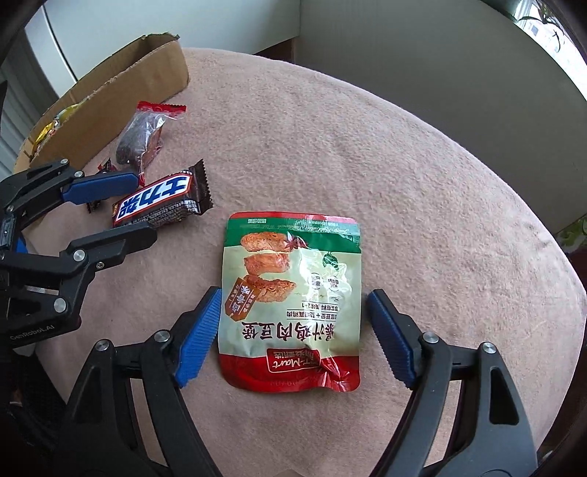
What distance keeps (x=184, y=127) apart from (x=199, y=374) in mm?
190

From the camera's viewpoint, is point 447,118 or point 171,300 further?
point 447,118

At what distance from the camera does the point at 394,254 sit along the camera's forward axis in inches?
4.98

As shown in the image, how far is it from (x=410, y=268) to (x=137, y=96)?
28.1cm

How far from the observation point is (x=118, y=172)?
0.12 m

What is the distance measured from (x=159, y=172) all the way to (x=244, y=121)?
0.264 ft

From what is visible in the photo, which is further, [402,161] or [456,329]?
[402,161]

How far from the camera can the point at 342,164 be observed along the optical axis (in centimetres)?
15.1

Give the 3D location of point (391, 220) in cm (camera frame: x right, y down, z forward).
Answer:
(6.2, -0.7, 13.5)

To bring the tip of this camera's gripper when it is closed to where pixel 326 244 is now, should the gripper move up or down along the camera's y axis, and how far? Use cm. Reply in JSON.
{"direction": "up", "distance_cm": 3.0}

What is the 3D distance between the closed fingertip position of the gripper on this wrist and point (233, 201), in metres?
0.07

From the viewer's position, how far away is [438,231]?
0.13m

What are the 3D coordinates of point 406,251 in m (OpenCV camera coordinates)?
(0.069, 0.012, 0.127)

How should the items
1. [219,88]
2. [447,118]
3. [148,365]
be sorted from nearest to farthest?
1. [148,365]
2. [219,88]
3. [447,118]

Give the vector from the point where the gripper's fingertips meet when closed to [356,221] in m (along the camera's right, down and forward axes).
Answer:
(0.037, -0.043, 0.005)

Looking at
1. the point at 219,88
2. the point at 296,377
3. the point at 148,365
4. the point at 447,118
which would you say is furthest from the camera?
the point at 447,118

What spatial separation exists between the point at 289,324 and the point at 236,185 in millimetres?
93

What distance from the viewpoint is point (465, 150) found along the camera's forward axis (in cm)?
16.2

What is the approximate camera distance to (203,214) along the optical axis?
0.447 ft

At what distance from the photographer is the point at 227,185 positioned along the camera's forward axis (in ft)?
0.47

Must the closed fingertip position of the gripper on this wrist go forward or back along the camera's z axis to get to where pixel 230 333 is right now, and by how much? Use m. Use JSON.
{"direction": "back", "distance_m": 0.026}

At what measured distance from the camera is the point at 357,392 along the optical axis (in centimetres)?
9.7

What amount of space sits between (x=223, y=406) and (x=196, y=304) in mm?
62

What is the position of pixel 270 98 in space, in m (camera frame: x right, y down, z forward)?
(-0.022, -0.122, 0.180)

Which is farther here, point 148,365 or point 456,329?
point 456,329

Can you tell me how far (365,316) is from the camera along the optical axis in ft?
0.37

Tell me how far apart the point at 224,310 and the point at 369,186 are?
0.12 meters
